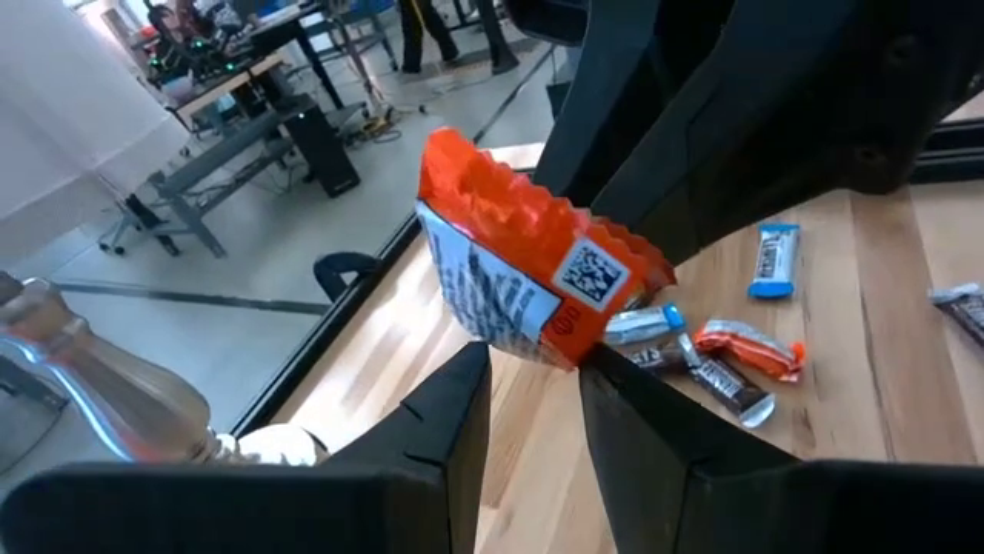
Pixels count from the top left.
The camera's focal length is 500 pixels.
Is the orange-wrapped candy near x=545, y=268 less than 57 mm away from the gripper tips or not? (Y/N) Y
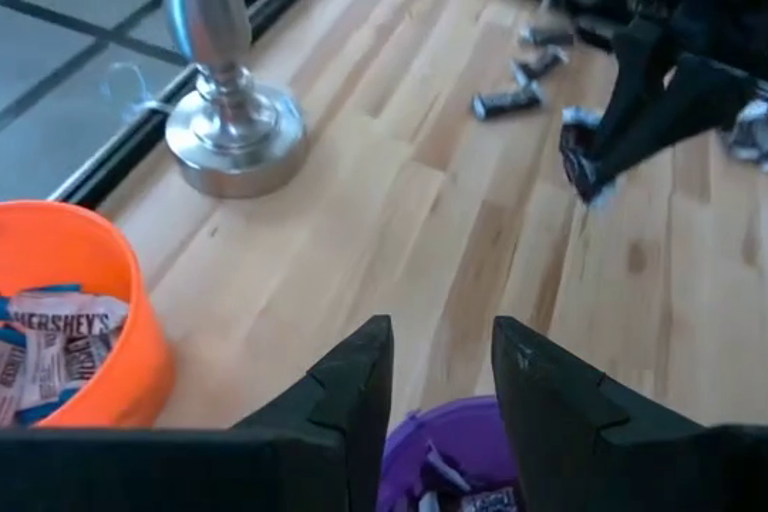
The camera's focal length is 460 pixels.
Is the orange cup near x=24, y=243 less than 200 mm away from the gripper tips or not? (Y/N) N
